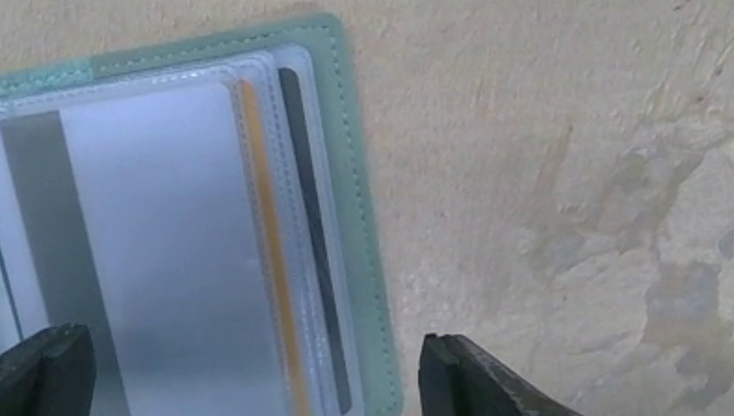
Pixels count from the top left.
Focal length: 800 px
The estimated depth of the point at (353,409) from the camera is 20 cm.
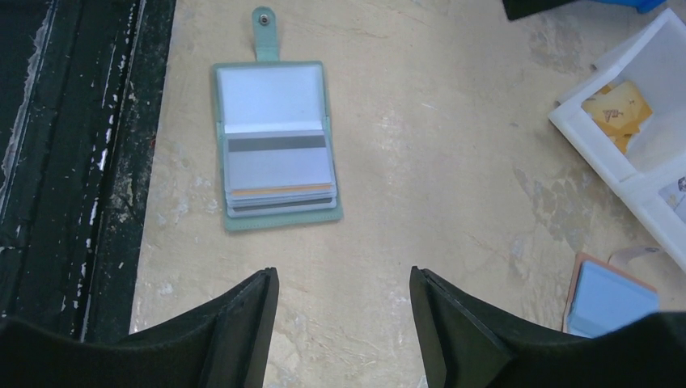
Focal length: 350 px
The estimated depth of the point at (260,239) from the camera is 31 cm.
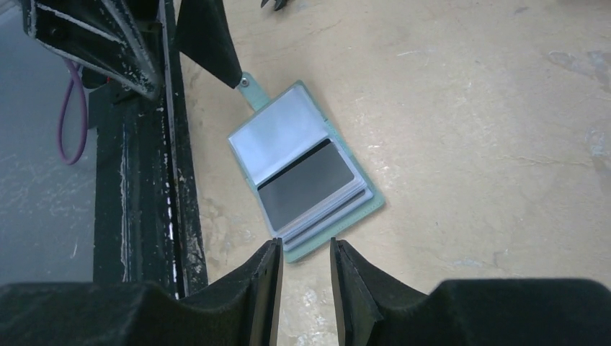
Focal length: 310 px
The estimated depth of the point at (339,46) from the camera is 34 cm.
